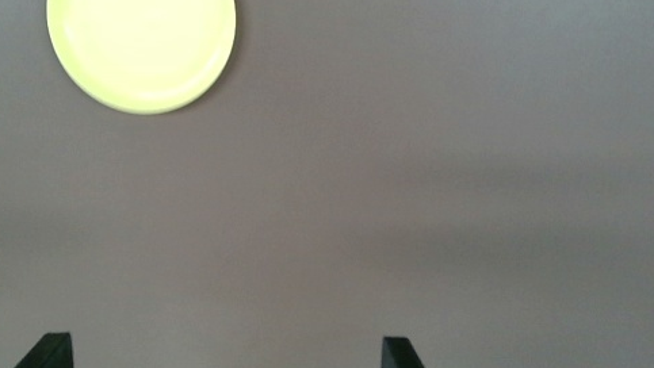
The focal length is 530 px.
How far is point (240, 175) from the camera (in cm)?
56.3
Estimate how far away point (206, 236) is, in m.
0.580
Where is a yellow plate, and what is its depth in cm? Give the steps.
Location: (141, 15)
Edge pixels: (46, 14), (236, 14)
Size in the image = 236 - 46 = 190 px
Real size ≈ 18.6 cm
Depth = focal length × real size / size in the image = 530 × 18.6 / 190 = 51.9 cm
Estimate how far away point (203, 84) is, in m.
0.529
